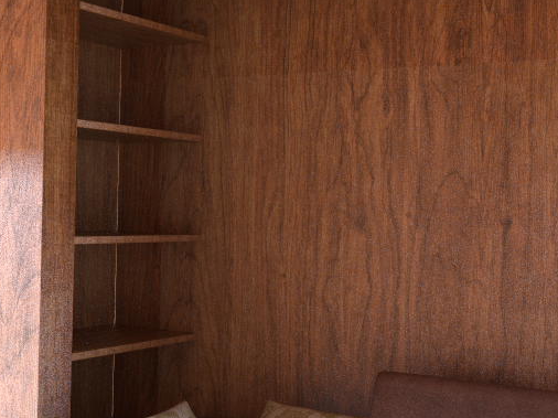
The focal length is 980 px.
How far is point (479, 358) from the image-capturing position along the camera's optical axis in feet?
10.4

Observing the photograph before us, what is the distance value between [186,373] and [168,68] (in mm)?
1187

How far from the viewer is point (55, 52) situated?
3052 millimetres

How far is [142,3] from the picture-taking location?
390 cm

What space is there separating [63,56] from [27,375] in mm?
1008

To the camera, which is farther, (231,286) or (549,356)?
(231,286)

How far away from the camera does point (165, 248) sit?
12.5 ft

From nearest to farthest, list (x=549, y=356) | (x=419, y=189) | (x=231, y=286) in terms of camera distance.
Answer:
1. (x=549, y=356)
2. (x=419, y=189)
3. (x=231, y=286)

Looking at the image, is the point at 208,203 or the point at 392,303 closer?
the point at 392,303

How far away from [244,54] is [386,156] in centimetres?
70

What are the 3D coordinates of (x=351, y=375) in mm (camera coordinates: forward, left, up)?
(3397, -251, -580)

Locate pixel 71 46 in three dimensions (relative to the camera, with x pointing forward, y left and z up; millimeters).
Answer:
(3110, 661, 515)

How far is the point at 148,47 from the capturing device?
153 inches

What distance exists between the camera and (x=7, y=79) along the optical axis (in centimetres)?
310

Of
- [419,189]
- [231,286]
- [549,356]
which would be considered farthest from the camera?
[231,286]

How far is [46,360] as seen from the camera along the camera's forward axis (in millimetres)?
3046

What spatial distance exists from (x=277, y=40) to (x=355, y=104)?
405 millimetres

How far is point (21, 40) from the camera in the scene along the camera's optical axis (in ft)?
10.1

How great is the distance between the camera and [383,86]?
3.35 m

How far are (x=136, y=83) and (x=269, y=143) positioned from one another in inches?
26.9

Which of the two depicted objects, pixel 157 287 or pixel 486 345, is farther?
pixel 157 287

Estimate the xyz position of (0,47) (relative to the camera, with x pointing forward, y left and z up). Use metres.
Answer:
(3.12, 0.89, 0.51)

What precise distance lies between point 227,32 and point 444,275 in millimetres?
1238
